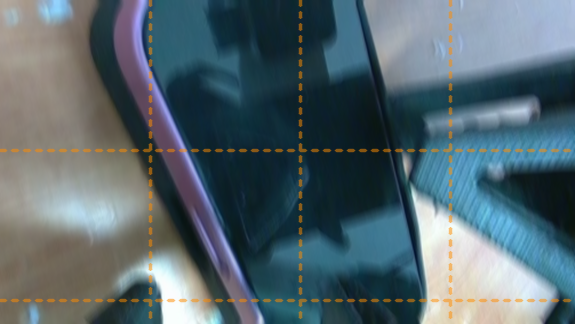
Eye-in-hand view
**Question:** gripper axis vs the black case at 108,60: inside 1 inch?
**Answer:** no

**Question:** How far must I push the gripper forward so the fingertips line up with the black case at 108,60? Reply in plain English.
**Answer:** Measured along the approach axis, the fingertips are short of the black case at 108,60 by 0.5 inches.

